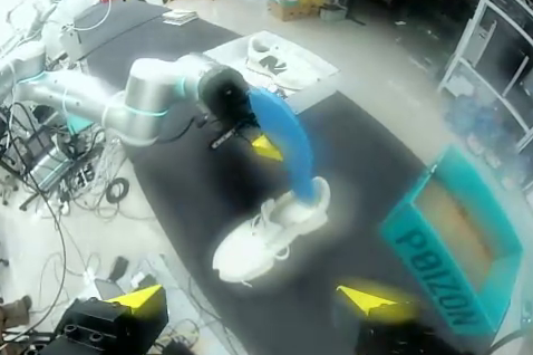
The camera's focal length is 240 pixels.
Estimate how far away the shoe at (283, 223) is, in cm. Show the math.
Real span ≈ 27.5 cm
Edge pixels: (221, 278), (327, 185)
Span in the image = sqrt((327 - 221)^2 + (278 - 185)^2) = 141 px
Depth = focal length * real span / span in the image = 240 * 27.5 / 141 = 46.8 cm
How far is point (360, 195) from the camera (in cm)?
55.5
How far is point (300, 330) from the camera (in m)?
0.439
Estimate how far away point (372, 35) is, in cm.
237.1
